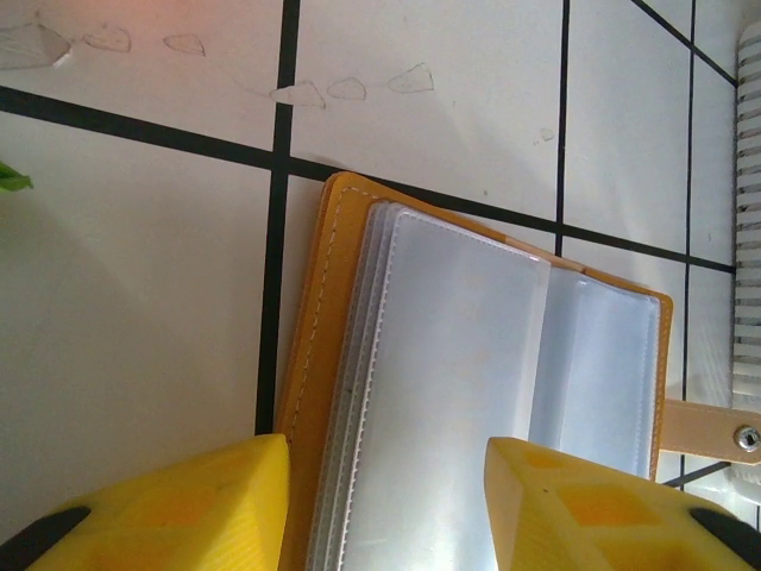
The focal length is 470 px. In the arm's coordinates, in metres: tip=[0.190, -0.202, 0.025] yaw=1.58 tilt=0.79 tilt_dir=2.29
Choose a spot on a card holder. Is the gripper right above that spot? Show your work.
Card holder: at (476, 393)
Going straight down, the gripper lands at: (369, 452)
Gap right in the picture ≈ 0.031 m
Gap up in the picture ≈ 0.009 m
Picture right, in the arm's axes = (cos(yaw), sin(yaw)) = (cos(1.58), sin(1.58)) = (-0.009, 1.000)
Picture up, in the arm's axes = (-sin(yaw), cos(yaw)) = (-1.000, -0.009)
Move = gap right × picture right + gap up × picture up = 0.031 × (-0.009, 1.000) + 0.009 × (-1.000, -0.009) = (-0.009, 0.031) m
Goal = tip + move = (0.190, -0.202) + (-0.009, 0.031) = (0.181, -0.171) m
Length of the move = √((-0.009)² + 0.031²) = 0.032 m
Lined up (within 0.02 m)? 0.032 ≥ 0.02, so no
